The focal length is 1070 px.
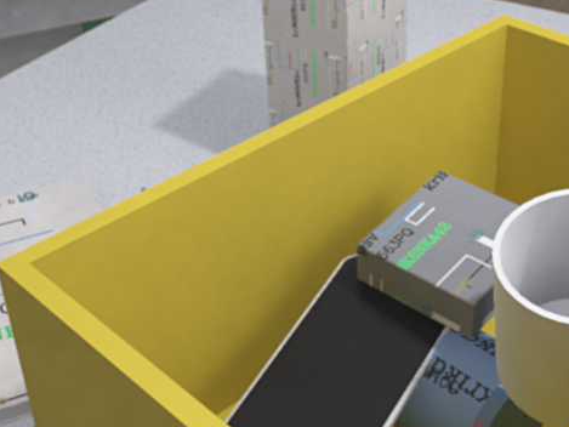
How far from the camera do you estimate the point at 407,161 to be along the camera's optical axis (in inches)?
26.56

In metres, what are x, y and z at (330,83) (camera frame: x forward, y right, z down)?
(0.785, 0.034, -0.096)

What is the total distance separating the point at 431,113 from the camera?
2.204 feet

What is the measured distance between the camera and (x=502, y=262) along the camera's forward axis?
0.525 meters

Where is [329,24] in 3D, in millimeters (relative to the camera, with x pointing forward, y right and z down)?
(759, 32, -134)

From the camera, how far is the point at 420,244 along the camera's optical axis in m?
0.592

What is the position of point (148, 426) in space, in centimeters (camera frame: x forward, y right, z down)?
(43.6, -5.6, 8.7)

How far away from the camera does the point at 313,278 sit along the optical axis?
25.82 inches

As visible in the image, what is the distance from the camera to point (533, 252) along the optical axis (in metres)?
0.549

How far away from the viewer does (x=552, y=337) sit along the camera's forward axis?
0.483 meters

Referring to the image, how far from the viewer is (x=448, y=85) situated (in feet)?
2.206

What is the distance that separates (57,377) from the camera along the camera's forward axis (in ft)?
1.637
